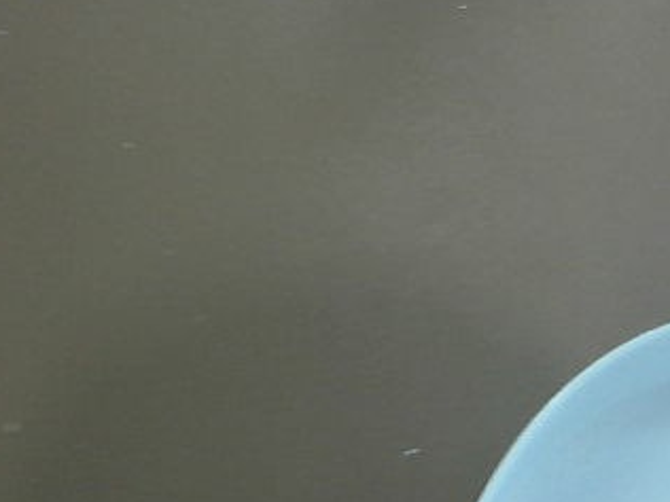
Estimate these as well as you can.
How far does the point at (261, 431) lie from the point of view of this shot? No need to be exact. Its depth is about 28 cm.
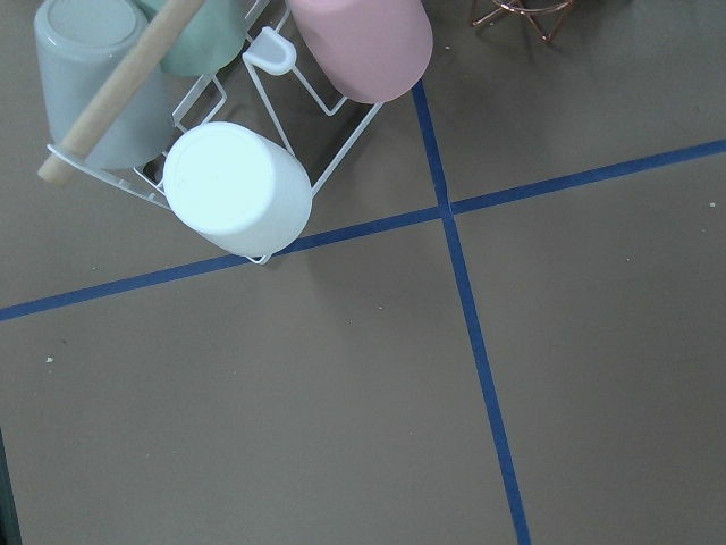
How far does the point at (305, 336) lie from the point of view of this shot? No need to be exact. Its depth is about 42 cm.
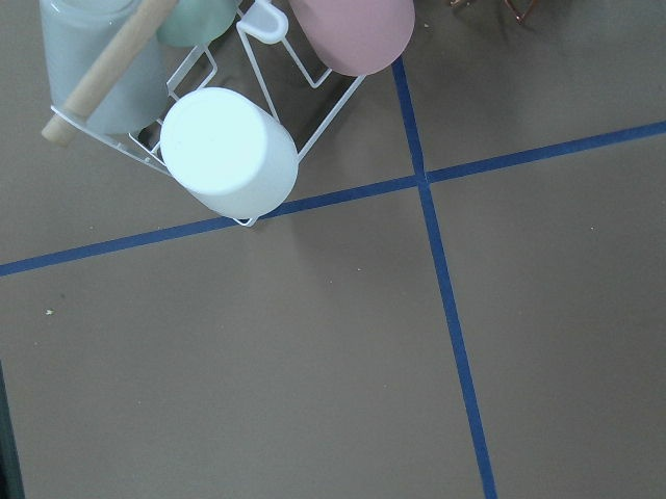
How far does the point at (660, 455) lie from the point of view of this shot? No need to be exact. Its depth is about 39 cm.
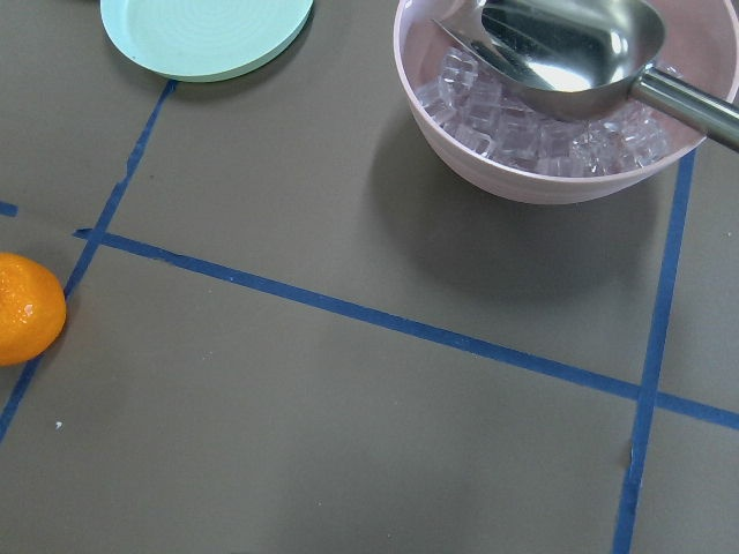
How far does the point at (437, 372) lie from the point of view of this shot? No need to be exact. Its depth is about 35 cm.
